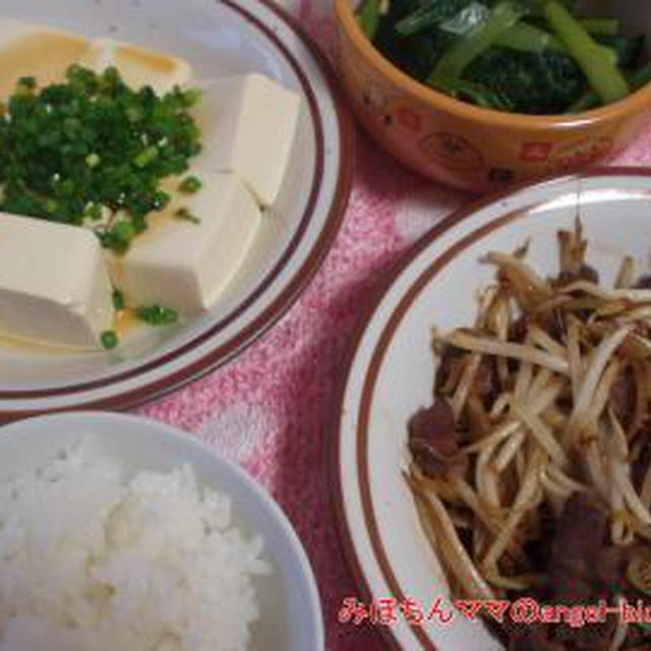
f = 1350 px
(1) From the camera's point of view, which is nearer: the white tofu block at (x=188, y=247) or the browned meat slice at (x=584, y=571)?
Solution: the browned meat slice
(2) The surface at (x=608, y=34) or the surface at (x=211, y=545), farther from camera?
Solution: the surface at (x=608, y=34)
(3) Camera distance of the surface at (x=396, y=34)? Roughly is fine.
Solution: 486 mm
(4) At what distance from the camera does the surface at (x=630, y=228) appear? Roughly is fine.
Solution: 452 mm
